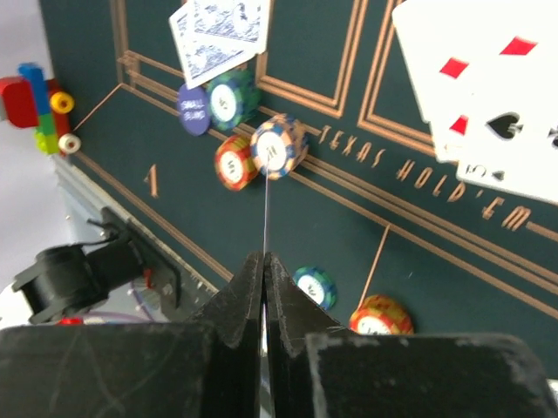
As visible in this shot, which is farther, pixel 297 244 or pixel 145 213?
pixel 145 213

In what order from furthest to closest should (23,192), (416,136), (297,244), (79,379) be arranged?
1. (23,192)
2. (297,244)
3. (416,136)
4. (79,379)

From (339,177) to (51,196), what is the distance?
656mm

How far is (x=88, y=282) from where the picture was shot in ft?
1.50

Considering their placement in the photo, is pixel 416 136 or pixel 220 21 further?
pixel 220 21

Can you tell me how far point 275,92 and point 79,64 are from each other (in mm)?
346

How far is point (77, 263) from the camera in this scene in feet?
1.51

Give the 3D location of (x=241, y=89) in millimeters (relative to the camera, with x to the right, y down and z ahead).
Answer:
(-27, -86, 273)

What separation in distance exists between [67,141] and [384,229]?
0.51 metres

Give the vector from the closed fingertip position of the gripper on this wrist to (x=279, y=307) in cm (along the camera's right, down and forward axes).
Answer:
(0.6, -0.5, -5.8)

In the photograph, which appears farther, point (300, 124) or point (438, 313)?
point (300, 124)

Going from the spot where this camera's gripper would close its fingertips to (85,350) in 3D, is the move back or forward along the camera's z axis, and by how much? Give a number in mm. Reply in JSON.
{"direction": "back", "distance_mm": 116}

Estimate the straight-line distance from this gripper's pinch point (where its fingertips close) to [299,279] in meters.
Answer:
0.18

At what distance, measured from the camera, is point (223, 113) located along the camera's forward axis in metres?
0.29

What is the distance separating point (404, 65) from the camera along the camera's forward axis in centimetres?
21.0

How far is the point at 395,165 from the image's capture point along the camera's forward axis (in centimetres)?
23.3

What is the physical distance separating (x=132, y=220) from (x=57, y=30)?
0.897 feet

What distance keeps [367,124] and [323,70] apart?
0.05 meters

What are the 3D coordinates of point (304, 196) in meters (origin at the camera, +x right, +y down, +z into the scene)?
(0.020, -0.010, 0.292)

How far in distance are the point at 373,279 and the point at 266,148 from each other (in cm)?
12.2

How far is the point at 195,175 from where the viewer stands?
0.39 meters

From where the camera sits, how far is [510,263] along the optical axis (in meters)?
0.21

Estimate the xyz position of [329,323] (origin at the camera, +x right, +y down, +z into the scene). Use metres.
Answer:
(0.011, 0.024, 0.081)

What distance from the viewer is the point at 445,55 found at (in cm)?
19.4

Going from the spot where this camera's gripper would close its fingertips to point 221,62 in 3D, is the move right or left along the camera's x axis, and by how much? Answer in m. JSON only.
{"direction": "left", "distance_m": 0.040}

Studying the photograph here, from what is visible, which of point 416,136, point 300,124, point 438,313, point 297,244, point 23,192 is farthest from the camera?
point 23,192

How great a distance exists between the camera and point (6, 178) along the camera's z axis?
63.6cm
